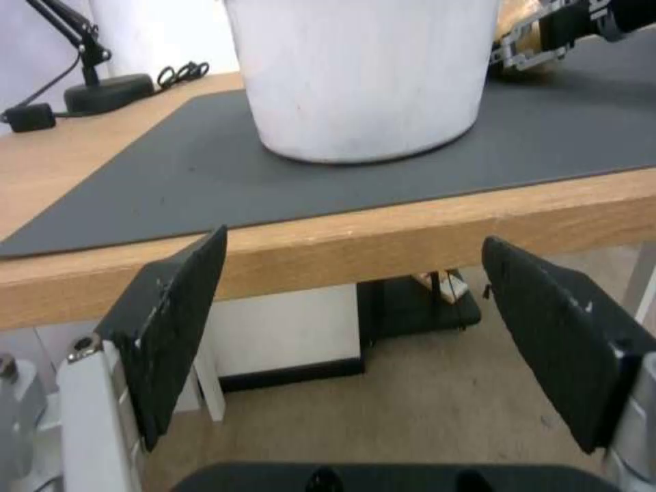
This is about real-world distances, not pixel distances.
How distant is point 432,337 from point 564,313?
118.5 cm

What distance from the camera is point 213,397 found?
1056mm

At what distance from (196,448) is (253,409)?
0.18 m

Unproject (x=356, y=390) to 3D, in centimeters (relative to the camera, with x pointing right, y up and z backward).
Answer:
(9.4, -34.7, -107.7)

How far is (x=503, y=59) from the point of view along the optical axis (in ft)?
1.19

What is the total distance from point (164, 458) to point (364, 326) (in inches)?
27.83

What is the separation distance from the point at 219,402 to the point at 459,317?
851 mm

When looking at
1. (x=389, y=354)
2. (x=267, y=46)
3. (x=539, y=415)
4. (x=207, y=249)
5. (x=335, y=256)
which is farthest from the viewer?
(x=389, y=354)

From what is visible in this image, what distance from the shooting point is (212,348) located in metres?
1.10

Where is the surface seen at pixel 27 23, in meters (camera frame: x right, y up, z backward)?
(-0.626, 0.351, -0.686)

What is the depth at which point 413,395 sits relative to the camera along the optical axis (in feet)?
3.40

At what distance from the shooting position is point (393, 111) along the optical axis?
0.23m

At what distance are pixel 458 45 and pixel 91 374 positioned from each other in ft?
0.79

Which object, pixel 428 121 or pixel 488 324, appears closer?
pixel 428 121

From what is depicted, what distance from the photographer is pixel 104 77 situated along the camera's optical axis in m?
0.75

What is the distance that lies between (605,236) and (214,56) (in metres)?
0.79

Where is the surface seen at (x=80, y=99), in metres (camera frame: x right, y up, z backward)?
(-0.426, 0.192, -0.566)

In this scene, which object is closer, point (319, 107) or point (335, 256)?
point (335, 256)

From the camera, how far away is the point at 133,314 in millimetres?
82

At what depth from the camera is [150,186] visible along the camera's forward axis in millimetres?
260

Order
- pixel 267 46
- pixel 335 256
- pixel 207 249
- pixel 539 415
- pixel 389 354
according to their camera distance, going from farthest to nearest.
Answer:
1. pixel 389 354
2. pixel 539 415
3. pixel 267 46
4. pixel 335 256
5. pixel 207 249

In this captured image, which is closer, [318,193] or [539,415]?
[318,193]

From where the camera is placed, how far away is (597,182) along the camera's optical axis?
19.4 cm
